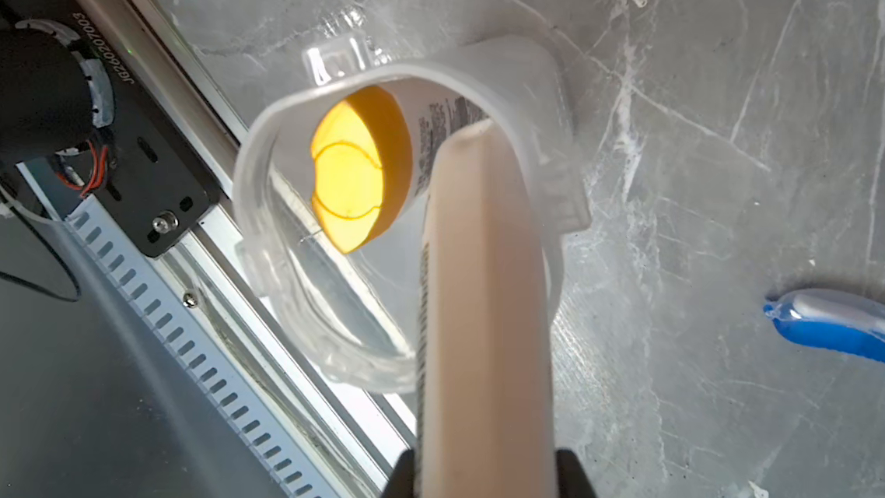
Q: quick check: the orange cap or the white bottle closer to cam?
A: The white bottle.
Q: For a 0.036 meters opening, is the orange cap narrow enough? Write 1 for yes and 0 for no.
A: 1
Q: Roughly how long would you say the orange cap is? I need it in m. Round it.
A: 0.04 meters.
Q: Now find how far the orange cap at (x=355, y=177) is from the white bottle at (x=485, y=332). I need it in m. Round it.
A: 0.07 meters.
